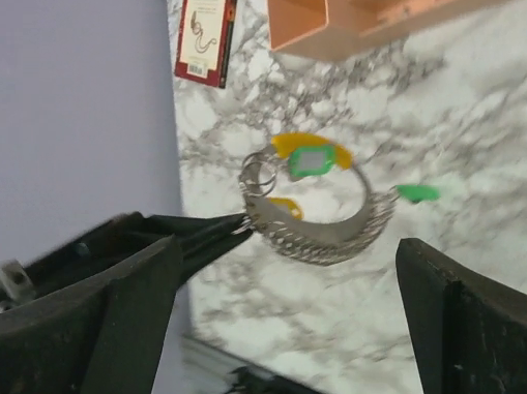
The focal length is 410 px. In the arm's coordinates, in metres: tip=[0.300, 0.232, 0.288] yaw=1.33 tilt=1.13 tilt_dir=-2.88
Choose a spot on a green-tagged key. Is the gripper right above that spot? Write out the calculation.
Green-tagged key: at (411, 192)
Where the gripper would land: (526, 222)
Offset right in the image: about -0.107 m
Offset up in the image: about 0.028 m
Image right, in the arm's axes = (cos(yaw), sin(yaw)) = (cos(1.33), sin(1.33)) = (0.238, 0.971)
Image up, in the arm's axes = (-sin(yaw), cos(yaw)) = (-0.971, 0.238)
Move = offset right * image right + offset up * image up = -0.107 * (0.238, 0.971) + 0.028 * (-0.971, 0.238) = (-0.053, -0.097) m
Goal = tip + move = (0.300, 0.232) + (-0.053, -0.097) = (0.247, 0.135) m
Distance to move = sqrt((-0.053)^2 + (-0.097)^2) = 0.111 m
Lined up (within 0.02 m)? 0.111 >= 0.02, so no
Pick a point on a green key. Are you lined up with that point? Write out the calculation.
Green key: at (310, 159)
Where the gripper would land: (526, 222)
Offset right in the image: about -0.086 m
Offset up in the image: about 0.047 m
Image right, in the arm's axes = (cos(yaw), sin(yaw)) = (cos(1.33), sin(1.33)) = (0.238, 0.971)
Image up, in the arm's axes = (-sin(yaw), cos(yaw)) = (-0.971, 0.238)
Move = offset right * image right + offset up * image up = -0.086 * (0.238, 0.971) + 0.047 * (-0.971, 0.238) = (-0.066, -0.072) m
Goal = tip + move = (0.300, 0.232) + (-0.066, -0.072) = (0.234, 0.160) m
Distance to move = sqrt((-0.066)^2 + (-0.072)^2) = 0.098 m
Lined up (within 0.02 m)? 0.098 >= 0.02, so no
